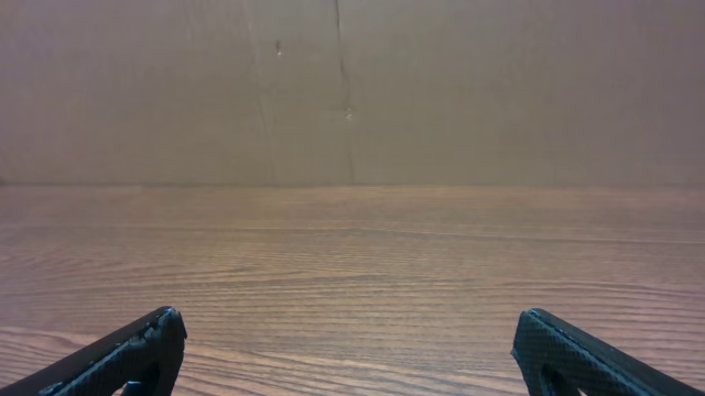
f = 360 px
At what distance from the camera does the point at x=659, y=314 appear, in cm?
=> 32.8 cm
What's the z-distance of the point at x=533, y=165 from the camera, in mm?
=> 578 mm
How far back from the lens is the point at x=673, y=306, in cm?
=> 33.5 cm
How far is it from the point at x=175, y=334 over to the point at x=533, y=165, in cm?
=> 60.3 cm
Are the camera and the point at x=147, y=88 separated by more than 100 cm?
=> No
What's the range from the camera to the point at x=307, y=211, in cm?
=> 57.2 cm
